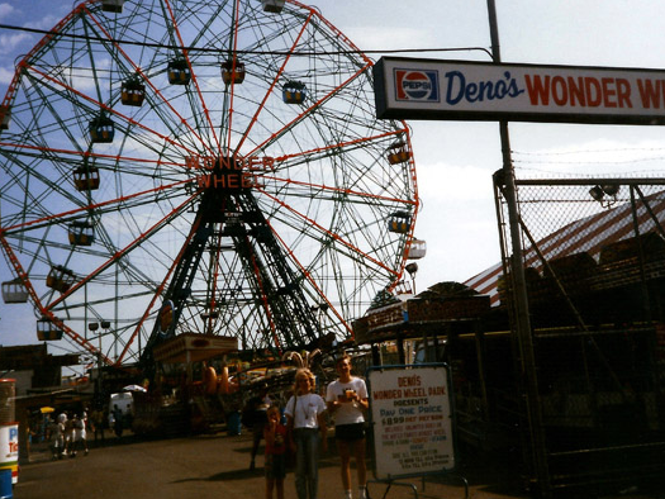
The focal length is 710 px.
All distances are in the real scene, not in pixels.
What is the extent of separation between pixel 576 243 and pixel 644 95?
217 inches

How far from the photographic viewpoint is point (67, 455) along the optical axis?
1989cm

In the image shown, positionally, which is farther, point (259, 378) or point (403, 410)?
point (259, 378)

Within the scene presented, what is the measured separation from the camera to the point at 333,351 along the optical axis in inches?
865

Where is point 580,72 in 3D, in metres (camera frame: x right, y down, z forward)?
(3.01, -2.14, 8.59)

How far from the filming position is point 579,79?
8.57 metres

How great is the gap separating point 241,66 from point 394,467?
24414mm

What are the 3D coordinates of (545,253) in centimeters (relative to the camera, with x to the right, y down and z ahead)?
(414, 9, 1380)

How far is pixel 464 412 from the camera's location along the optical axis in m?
11.6

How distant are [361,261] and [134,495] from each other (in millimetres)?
21083

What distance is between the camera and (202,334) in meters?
21.1

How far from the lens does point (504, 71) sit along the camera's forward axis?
8303 mm

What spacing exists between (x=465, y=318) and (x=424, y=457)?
4.63 meters

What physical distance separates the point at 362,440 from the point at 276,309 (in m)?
21.6

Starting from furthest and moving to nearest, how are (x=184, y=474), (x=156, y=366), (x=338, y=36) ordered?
(x=338, y=36), (x=156, y=366), (x=184, y=474)

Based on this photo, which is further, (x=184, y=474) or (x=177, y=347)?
(x=177, y=347)

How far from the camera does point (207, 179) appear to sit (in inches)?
1109

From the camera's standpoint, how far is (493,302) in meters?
14.3

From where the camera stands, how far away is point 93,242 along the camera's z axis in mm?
27131

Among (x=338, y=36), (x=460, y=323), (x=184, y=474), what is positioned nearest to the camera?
(x=184, y=474)

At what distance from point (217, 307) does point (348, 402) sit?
21.2m

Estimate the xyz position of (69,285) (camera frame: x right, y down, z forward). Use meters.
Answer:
(-9.97, 1.37, 27.33)

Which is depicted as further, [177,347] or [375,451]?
[177,347]
